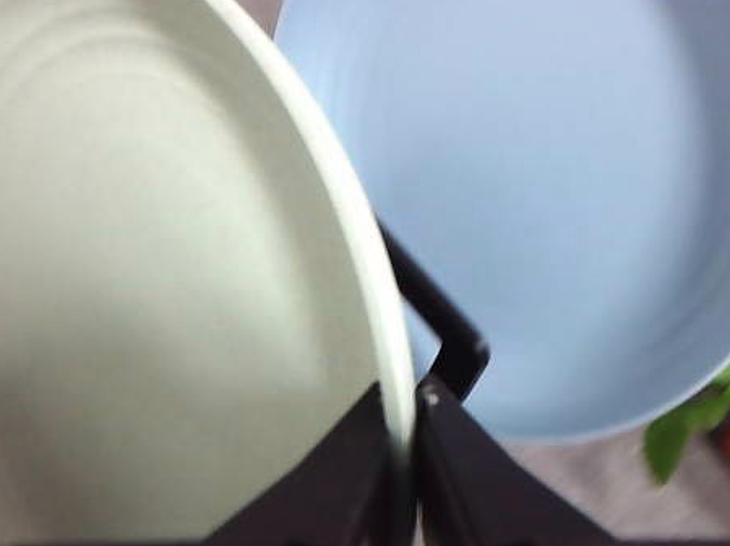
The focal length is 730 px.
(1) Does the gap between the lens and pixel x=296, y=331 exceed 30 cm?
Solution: no
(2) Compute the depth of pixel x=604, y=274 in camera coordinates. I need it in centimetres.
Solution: 23.7 cm
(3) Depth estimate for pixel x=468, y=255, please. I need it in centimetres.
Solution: 26.8 cm
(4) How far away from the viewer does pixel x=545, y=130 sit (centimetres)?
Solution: 24.8 cm
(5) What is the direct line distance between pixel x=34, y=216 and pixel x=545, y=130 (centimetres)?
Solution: 16.0 cm
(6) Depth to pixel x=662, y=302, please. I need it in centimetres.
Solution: 22.2 cm
